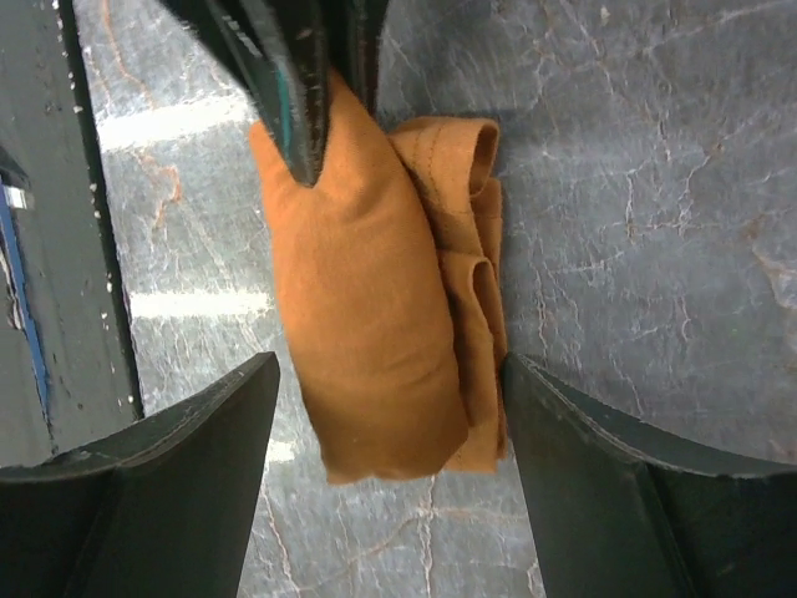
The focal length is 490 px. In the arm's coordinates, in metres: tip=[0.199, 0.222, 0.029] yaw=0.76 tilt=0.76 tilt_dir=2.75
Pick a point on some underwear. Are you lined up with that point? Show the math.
Underwear: pixel (374, 287)
Going straight down, the gripper lands at: (389, 368)
Gap right in the picture ≈ 0.004 m
Gap up in the picture ≈ 0.028 m
Picture right, in the arm's axes = (cos(yaw), sin(yaw)) = (cos(0.76), sin(0.76)) = (0.725, 0.689)
Picture up, in the arm's axes = (-sin(yaw), cos(yaw)) = (-0.689, 0.725)
Move = gap right * picture right + gap up * picture up = 0.004 * (0.725, 0.689) + 0.028 * (-0.689, 0.725) = (-0.016, 0.023) m
New position = tip + move = (0.199, 0.222) + (-0.016, 0.023) = (0.183, 0.245) m
Length of the move = sqrt((-0.016)^2 + 0.023^2) = 0.028 m
Lined up (within 0.02 m)? 0.028 >= 0.02, so no
